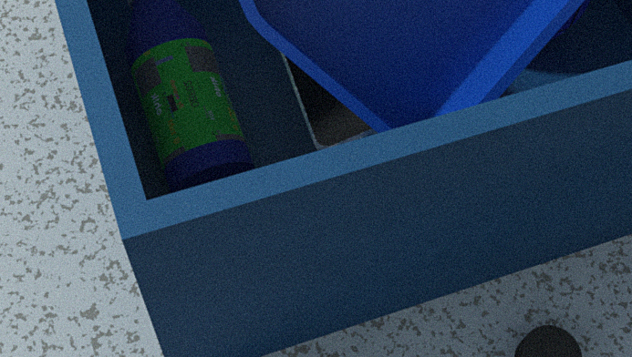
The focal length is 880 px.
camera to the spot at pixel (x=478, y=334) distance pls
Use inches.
21.3
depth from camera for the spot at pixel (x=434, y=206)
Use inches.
15.9
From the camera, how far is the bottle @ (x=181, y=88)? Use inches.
21.0
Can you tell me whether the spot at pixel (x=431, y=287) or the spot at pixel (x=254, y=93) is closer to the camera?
spot at pixel (x=431, y=287)
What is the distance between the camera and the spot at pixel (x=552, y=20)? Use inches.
17.9
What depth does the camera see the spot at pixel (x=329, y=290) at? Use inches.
18.1
